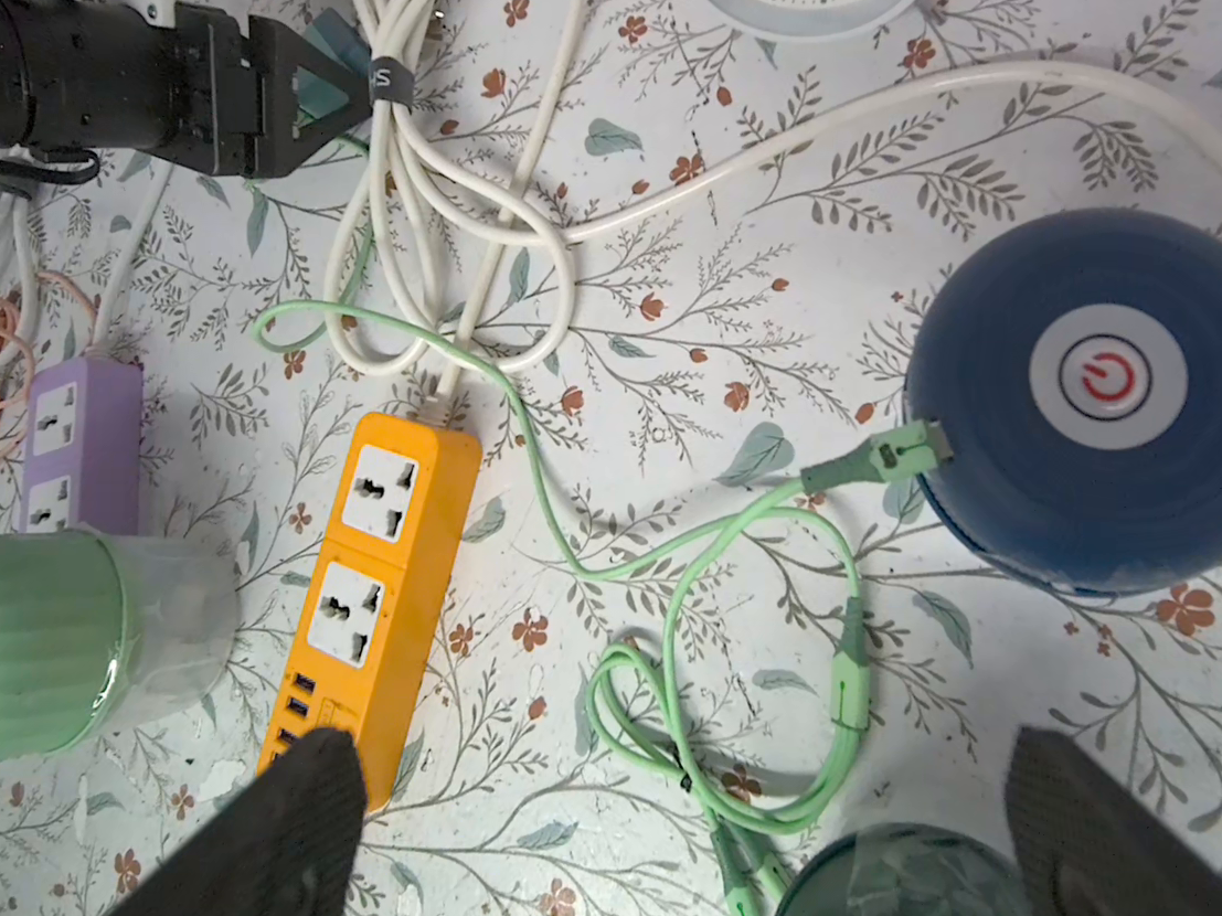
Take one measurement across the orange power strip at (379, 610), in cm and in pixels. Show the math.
Actual size ≈ 5.7 cm
Endpoints: (308, 591), (436, 626)
Size in pixels = √((436 - 308)² + (626 - 591)²) = 133 px
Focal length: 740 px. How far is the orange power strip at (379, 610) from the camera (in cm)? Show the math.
Depth = focal length · actual size / size in pixels = 740 · 5.7 / 133 = 31.7 cm
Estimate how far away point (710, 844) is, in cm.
27.8
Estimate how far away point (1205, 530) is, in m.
0.15
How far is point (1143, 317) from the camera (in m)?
0.16
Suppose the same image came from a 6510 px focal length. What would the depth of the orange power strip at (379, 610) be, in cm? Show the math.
Depth = focal length · actual size / size in pixels = 6510 · 5.7 / 133 = 279.0 cm
